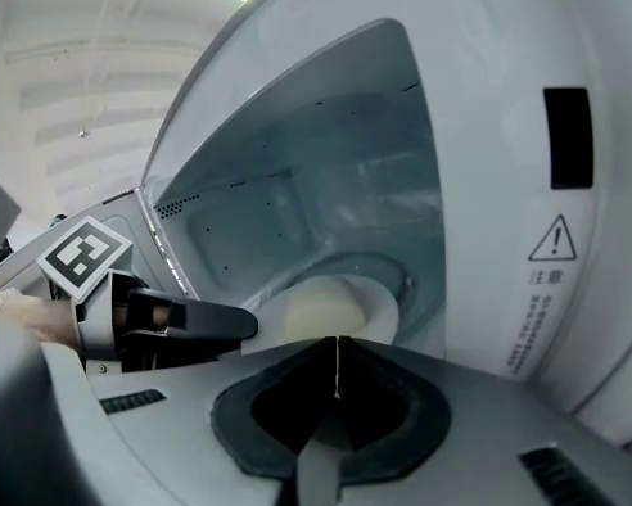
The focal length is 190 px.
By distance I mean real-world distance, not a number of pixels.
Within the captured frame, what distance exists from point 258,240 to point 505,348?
0.34 m

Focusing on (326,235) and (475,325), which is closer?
(475,325)

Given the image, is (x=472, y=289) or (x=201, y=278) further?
(x=201, y=278)

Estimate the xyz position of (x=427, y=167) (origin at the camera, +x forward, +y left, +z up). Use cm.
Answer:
(24.4, -16.5, 12.8)

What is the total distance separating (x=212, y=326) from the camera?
141mm

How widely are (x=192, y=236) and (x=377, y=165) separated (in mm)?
300

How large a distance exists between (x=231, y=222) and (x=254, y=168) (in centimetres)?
9.0

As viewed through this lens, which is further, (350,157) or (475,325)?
(350,157)

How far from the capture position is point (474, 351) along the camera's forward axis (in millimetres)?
50

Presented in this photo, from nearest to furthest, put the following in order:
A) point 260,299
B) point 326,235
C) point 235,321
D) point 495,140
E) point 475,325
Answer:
point 495,140, point 475,325, point 235,321, point 260,299, point 326,235

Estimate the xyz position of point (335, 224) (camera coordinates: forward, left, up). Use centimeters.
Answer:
(40.2, -4.2, 6.1)

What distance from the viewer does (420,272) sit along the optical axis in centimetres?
21.5

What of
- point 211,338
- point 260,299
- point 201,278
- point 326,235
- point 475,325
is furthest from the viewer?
point 326,235

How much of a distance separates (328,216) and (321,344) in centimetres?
33.0

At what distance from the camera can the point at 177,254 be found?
0.734 feet

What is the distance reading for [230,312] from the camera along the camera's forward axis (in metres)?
0.16

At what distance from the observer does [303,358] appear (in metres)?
0.08

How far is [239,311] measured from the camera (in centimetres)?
16.4

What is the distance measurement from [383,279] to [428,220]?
140mm

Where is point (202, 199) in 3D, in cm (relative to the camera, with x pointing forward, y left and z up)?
(24.6, 15.9, 7.1)

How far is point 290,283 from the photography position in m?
0.31

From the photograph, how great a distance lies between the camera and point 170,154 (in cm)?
10.5

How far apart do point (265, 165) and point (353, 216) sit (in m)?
0.19
